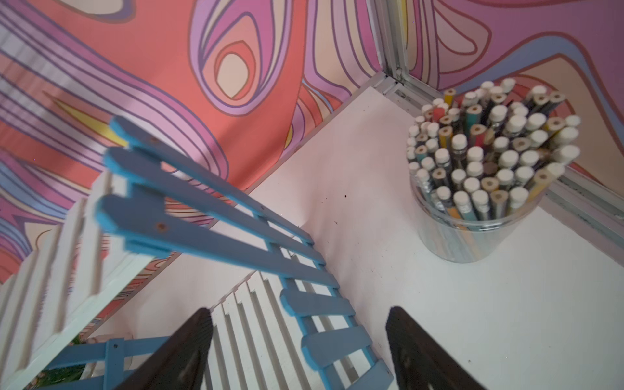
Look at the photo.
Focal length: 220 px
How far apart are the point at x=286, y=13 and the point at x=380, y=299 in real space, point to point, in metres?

0.415 m

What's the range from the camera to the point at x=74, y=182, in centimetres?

37.8 cm

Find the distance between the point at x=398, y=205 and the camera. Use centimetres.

32.5 cm

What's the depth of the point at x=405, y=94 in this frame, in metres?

0.411 m

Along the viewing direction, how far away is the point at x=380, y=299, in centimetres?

29.2 cm

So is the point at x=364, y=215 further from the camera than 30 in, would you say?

no

